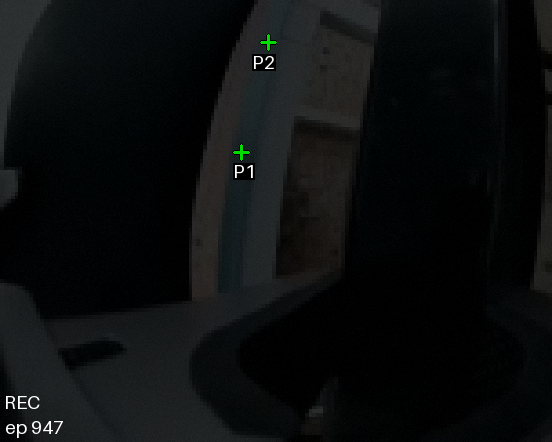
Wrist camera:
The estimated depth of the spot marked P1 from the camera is 13.8 inches.
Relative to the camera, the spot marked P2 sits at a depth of 12.4 inches.
